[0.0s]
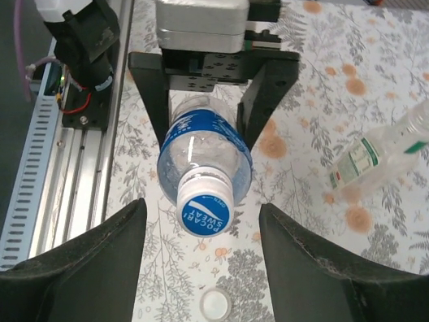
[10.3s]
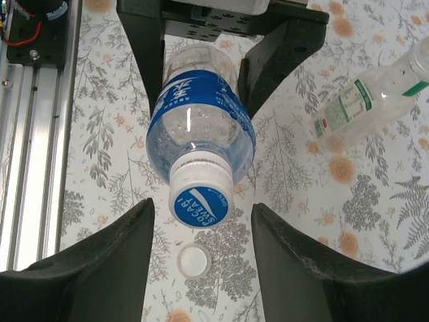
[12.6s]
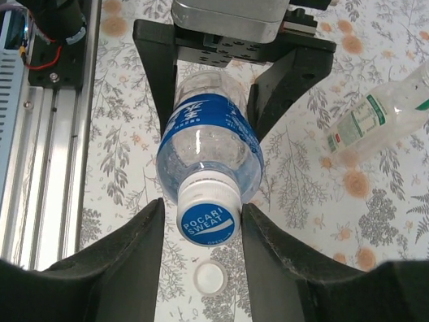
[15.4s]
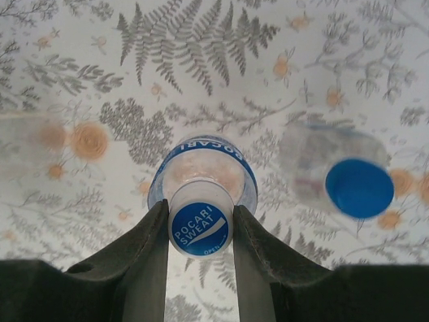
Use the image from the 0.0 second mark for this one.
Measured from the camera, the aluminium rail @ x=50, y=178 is 0.46 m away.
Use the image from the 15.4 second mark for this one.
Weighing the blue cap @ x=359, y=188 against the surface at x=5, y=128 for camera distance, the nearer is the blue cap @ x=359, y=188.
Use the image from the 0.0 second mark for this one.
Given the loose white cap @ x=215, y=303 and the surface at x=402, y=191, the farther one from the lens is the surface at x=402, y=191.
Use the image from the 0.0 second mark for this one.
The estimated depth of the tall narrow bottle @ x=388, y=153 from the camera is 0.39 m.
